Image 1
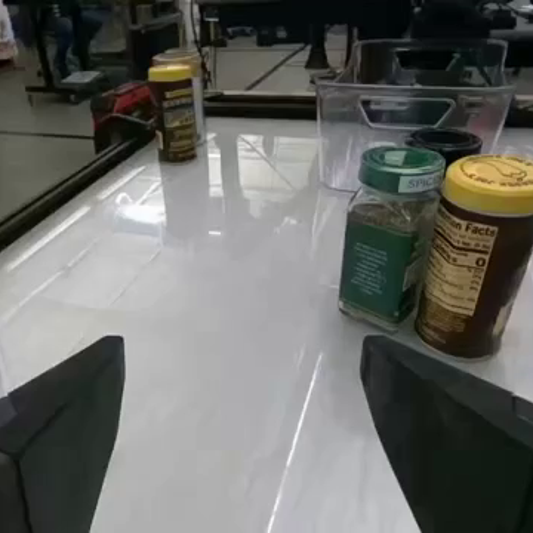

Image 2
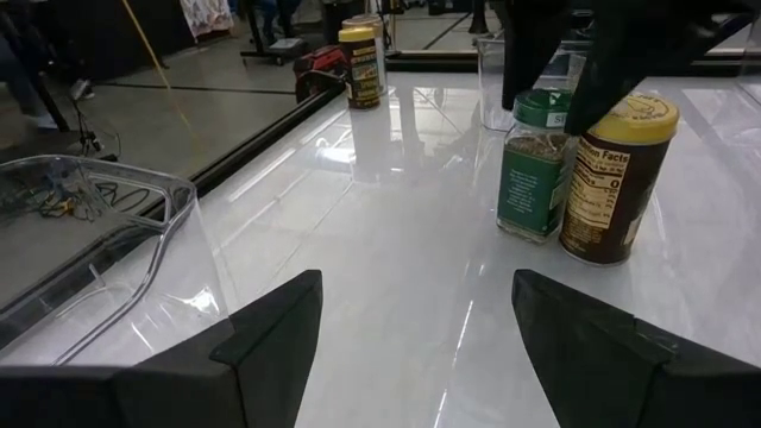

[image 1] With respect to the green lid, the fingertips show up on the left side of the frame.
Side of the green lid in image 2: right.
